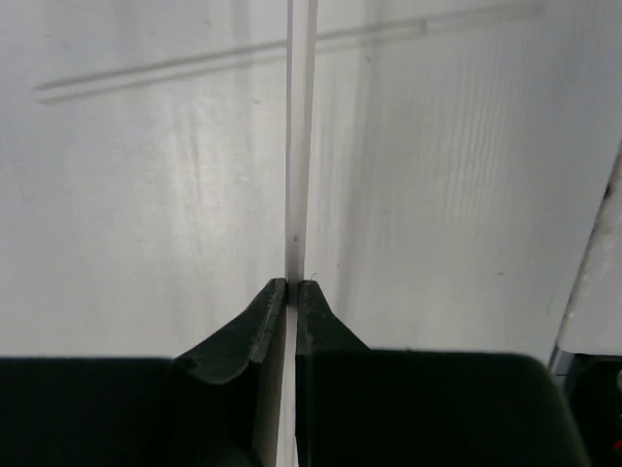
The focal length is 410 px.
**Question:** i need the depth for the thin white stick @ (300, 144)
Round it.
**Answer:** 20 centimeters

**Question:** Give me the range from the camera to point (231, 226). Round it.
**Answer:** 22 centimeters

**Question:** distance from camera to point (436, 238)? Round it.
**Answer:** 22 centimeters

